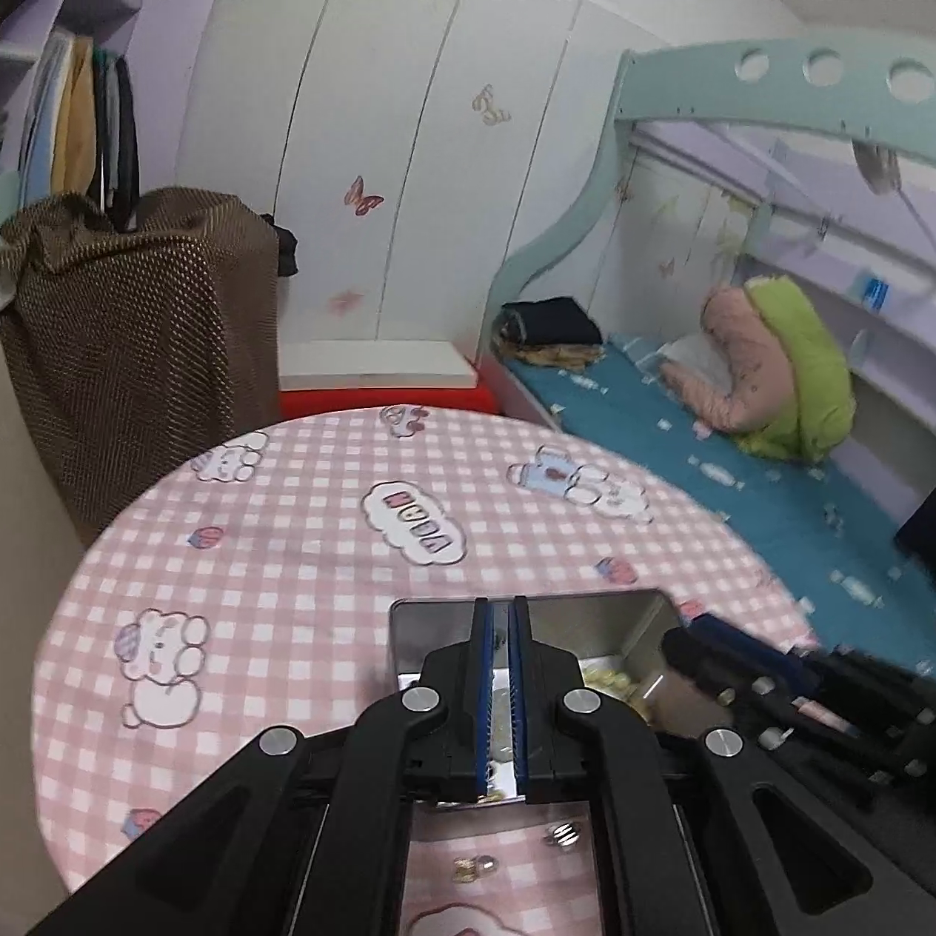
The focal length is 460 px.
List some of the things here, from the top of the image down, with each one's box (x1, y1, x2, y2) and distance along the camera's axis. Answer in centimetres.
- pink pillow: [661, 287, 795, 433], 124.7 cm
- folded dark clothing: [498, 297, 603, 347], 144.7 cm
- metal tray: [389, 590, 730, 805], 25.5 cm

